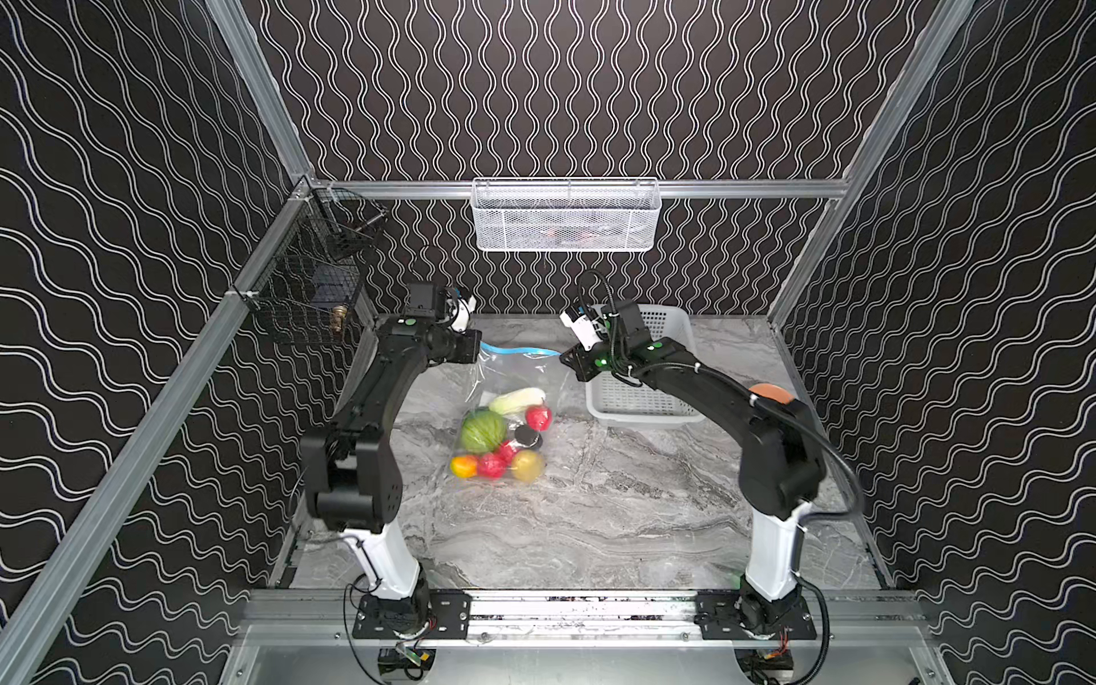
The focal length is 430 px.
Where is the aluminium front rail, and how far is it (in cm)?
(873, 619), 77.2 cm
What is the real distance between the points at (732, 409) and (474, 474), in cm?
53.8
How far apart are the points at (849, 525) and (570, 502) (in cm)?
56.6
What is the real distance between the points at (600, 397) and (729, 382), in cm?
49.2
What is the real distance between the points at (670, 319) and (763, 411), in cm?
61.9
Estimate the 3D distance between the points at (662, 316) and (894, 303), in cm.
47.5
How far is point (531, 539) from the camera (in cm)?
84.8
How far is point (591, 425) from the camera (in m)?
1.01
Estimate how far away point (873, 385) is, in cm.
88.1
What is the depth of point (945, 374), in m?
0.71
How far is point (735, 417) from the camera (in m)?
0.55
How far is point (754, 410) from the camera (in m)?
0.55
